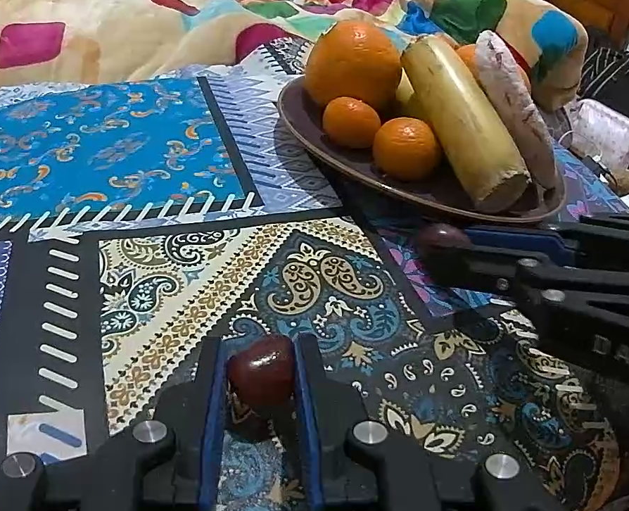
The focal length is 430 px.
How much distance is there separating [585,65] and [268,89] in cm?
116.5

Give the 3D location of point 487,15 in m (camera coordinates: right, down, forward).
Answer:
(0.336, -0.437, 0.670)

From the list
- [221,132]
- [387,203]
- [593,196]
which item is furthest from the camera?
[593,196]

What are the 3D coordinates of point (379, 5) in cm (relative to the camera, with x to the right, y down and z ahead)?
(16.1, -55.7, 85.1)

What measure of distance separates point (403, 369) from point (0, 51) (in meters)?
0.562

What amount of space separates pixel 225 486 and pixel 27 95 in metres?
0.421

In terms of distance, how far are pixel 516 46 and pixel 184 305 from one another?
0.735 metres

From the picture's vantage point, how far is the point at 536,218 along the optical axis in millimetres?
201

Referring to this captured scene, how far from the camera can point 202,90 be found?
293 mm

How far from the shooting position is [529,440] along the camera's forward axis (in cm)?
13.1

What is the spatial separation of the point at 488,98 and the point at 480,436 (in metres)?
0.170

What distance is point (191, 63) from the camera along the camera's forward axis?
17.39 inches

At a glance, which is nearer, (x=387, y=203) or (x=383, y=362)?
(x=383, y=362)

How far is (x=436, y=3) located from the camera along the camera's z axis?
0.745 m

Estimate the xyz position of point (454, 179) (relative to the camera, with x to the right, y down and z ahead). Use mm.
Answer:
(82, -43, 238)

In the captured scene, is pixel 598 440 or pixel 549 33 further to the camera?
pixel 549 33

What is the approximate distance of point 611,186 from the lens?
79.5 cm

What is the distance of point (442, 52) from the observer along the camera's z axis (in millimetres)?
218

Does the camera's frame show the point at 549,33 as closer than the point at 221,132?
No

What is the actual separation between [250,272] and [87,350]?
0.072 m

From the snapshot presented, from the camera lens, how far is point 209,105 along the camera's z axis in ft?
0.911

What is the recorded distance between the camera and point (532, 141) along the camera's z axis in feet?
0.679

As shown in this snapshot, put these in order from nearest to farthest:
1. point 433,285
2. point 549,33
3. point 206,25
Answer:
point 433,285 < point 206,25 < point 549,33
